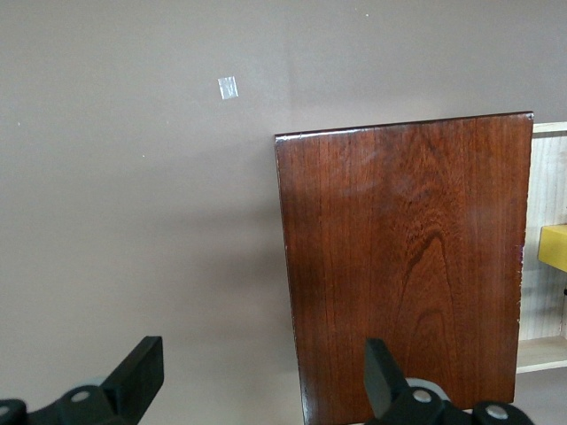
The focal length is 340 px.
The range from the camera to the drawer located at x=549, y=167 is 0.441 m.
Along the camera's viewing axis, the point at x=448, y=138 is 0.334 m out.
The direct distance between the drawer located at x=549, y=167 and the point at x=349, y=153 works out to 0.301 m.
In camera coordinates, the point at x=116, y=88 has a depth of 0.501 m.
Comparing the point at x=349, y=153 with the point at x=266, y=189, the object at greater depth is the point at x=266, y=189.
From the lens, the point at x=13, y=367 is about 0.593 m away.
